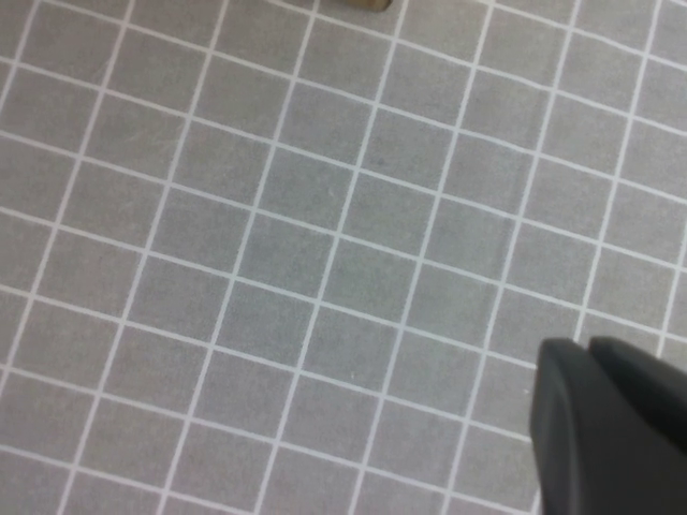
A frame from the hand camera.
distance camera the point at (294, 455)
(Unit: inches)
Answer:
Looks like 13.5 inches.
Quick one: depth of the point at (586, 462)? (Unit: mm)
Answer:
I'd estimate 76 millimetres.
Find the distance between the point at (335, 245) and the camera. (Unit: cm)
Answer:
Roughly 35.7 centimetres.
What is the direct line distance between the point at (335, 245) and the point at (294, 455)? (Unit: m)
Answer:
Just about 0.115 metres.
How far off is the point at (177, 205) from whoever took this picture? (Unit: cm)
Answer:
It's roughly 35.2 centimetres from the lens.
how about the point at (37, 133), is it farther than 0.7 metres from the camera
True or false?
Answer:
false
